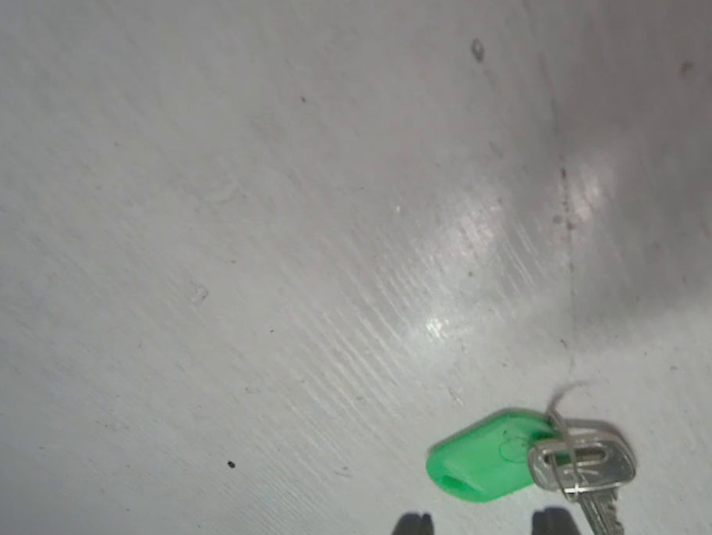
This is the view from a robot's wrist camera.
distance from camera to pixel <8, 425>?
A) 55.8 cm
B) 26.3 cm
C) 118.8 cm
B
So how far away from us is pixel <413, 169> in this picture?
A) 4.4 cm
B) 8.9 cm
B
Can you tell if pixel <701, 87> is closer to the camera than pixel <308, 95>?
A) No
B) Yes
B
Give me the depth of pixel <564, 144>.
A) 7.5 cm
B) 4.4 cm
A
How much more distant than pixel <377, 98> is pixel <119, 524>?
A) 33.0 cm
B) 22.4 cm
C) 48.7 cm
D) 15.1 cm
B
What's the straight distance from pixel <8, 425> over to pixel <377, 98>?
A) 43.3 cm
B) 24.9 cm
C) 14.3 cm
B
